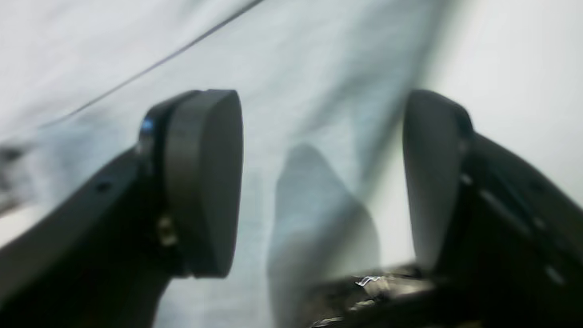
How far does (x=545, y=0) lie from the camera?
110mm

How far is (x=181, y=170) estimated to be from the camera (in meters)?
0.085

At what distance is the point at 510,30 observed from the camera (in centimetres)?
11.5

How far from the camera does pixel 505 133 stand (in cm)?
11.2

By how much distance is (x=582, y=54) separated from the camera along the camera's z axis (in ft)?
0.339

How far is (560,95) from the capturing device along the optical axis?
4.15 inches

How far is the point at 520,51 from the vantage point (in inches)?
4.44

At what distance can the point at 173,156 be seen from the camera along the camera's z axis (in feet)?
0.279

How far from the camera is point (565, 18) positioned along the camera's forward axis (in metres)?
0.107
